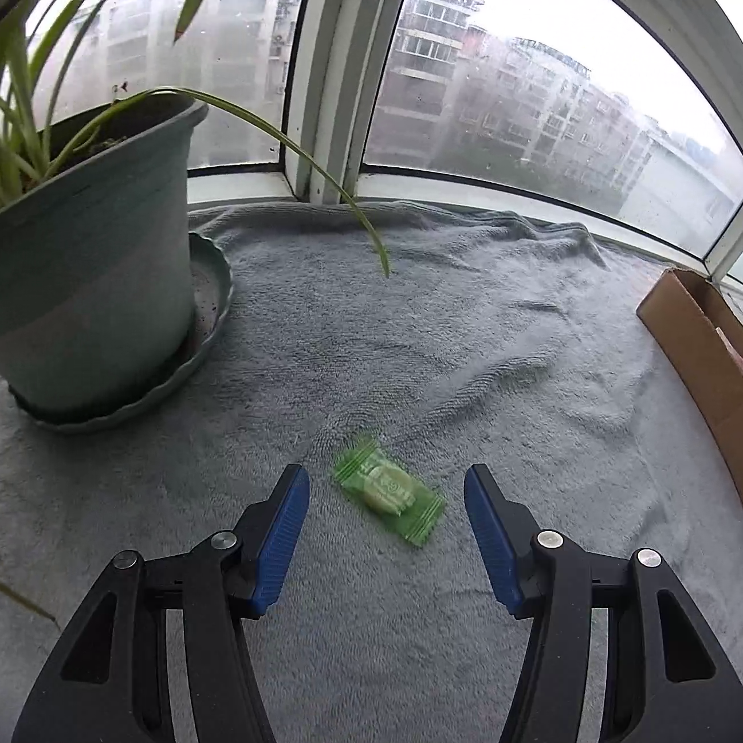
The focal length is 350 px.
> The cardboard box near (681, 311) lands on which side, right or left, if the image is flipped side-to-side?
A) left
B) right
A
> If each half of the frame held a separate inventory, which half's inventory, right or left, would contain the cardboard box near (681, 311)?
A) right
B) left
A
